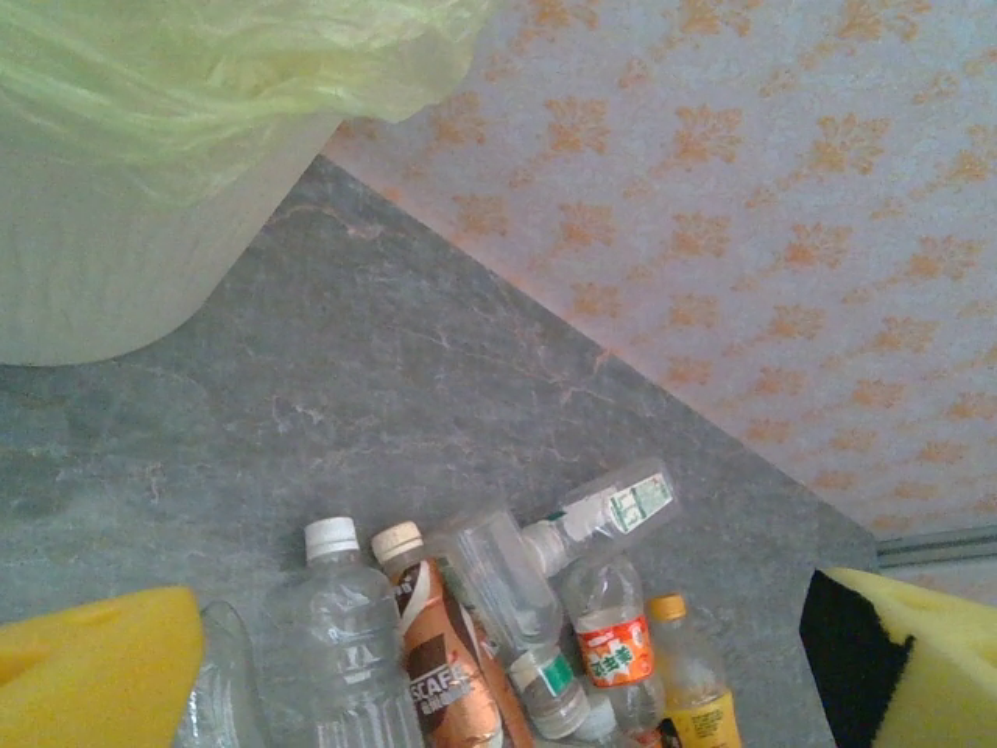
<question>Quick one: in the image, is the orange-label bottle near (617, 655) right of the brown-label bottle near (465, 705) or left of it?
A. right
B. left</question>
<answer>A</answer>
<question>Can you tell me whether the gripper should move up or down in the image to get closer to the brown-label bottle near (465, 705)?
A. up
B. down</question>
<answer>B</answer>
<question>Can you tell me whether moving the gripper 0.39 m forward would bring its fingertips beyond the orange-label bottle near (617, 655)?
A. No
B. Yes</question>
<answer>B</answer>
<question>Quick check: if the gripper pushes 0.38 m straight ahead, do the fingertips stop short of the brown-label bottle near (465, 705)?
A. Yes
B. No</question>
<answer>B</answer>
